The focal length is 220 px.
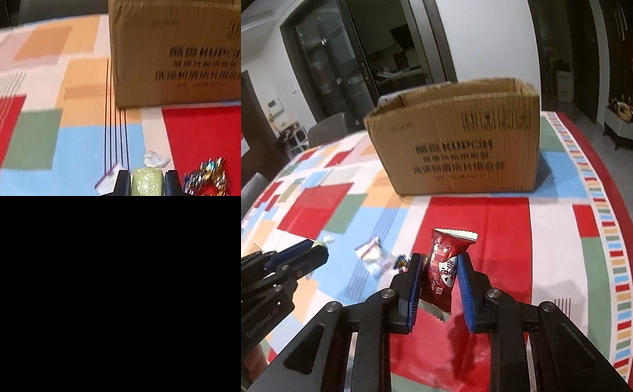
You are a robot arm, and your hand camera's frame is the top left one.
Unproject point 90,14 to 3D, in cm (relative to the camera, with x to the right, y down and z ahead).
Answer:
(-10.0, -26.6, 66.5)

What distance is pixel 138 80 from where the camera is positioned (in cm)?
27.8

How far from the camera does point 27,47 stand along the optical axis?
495 mm

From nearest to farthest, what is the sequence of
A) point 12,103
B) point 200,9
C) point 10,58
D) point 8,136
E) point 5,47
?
point 200,9 → point 8,136 → point 12,103 → point 10,58 → point 5,47

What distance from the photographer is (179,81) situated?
0.283 m

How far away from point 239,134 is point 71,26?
1.597ft

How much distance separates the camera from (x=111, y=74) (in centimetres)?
38.3

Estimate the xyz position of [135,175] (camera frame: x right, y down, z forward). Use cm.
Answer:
(0.8, 4.3, 11.9)

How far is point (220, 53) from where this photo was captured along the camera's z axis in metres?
0.255

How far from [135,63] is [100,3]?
48.1 centimetres

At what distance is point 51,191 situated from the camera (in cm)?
22.1

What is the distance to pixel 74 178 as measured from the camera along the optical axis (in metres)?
0.233

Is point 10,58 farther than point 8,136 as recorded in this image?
Yes

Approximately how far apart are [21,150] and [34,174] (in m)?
0.044

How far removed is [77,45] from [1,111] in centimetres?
22.8

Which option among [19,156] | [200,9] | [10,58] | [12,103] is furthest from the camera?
[10,58]

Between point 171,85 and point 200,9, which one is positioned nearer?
point 200,9

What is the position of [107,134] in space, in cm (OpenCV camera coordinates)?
(-1.7, 4.6, 28.1)

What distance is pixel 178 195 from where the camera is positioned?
0.089m

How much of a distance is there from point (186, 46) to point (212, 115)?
114mm

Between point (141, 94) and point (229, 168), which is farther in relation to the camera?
point (141, 94)

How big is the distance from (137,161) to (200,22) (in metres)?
0.175

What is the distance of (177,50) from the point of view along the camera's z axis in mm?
252
